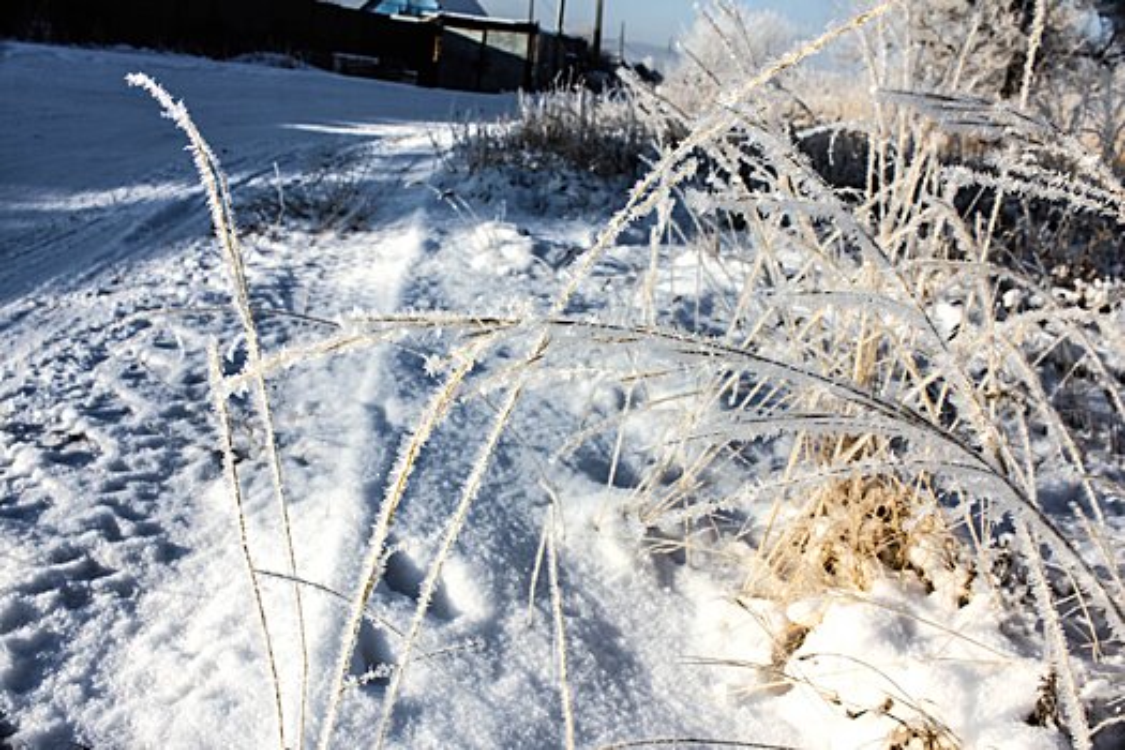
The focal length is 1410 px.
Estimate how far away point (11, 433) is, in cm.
181.7
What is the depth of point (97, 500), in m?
1.65
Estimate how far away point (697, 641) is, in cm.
146.7
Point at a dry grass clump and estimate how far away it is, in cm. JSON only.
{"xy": [858, 538], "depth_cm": 150.7}
